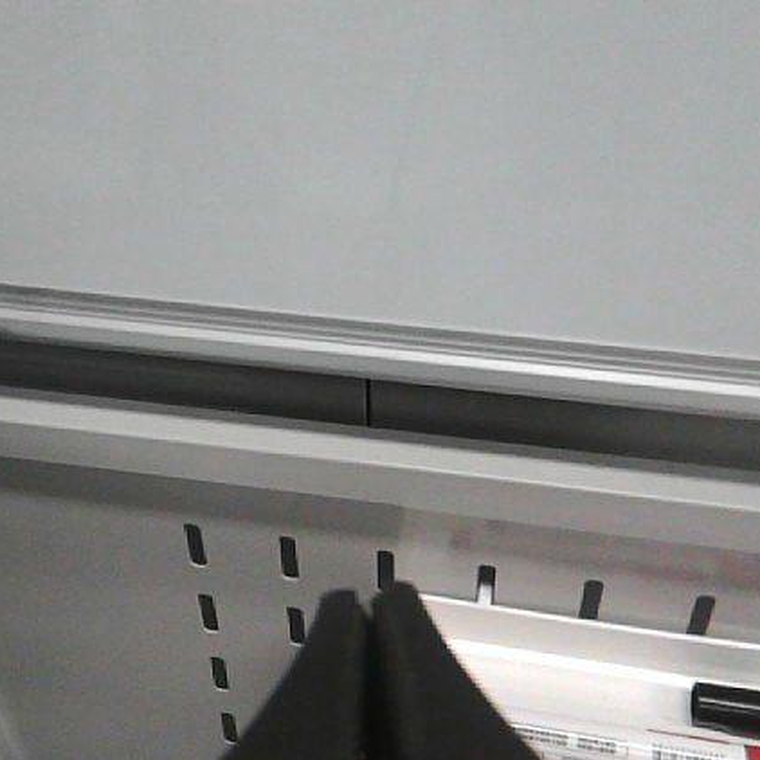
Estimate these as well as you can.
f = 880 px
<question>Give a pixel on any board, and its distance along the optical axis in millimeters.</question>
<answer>(425, 162), 241 mm</answer>
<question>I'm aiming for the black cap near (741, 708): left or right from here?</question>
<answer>right</answer>
